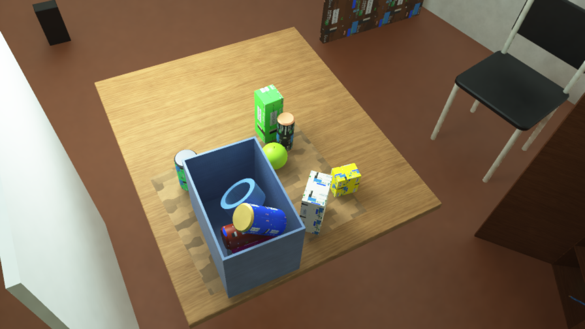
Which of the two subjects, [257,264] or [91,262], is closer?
[257,264]

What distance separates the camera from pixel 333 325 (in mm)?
1982

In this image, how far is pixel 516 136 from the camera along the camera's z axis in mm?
2194

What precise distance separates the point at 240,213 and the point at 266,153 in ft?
1.217

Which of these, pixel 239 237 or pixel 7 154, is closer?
pixel 7 154

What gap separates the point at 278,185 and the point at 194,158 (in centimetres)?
22.6

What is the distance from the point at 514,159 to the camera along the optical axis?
2613 mm

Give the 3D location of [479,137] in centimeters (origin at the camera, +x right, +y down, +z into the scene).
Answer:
(111.5, -16.2, 270.4)

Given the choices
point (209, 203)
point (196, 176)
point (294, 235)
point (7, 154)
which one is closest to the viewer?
point (7, 154)

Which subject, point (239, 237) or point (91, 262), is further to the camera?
point (91, 262)

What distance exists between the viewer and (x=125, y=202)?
7.547ft

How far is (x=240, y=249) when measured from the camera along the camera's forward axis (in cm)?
112.7

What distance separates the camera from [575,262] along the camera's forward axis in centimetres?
217.4

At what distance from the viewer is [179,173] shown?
127.8cm

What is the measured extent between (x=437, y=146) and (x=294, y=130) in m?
1.412

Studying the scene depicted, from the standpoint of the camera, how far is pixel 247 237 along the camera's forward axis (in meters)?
1.101

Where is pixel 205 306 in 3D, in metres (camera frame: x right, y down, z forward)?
(-0.218, 0.356, 1.136)

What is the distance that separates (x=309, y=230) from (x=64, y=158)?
3.209 ft

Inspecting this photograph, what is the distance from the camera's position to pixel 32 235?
2.663ft

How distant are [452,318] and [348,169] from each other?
1.126 meters

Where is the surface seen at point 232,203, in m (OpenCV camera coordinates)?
(-0.155, 0.100, 1.164)

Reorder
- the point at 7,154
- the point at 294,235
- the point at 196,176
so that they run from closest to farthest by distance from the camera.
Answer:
the point at 7,154 → the point at 294,235 → the point at 196,176

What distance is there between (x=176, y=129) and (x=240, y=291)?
601 millimetres
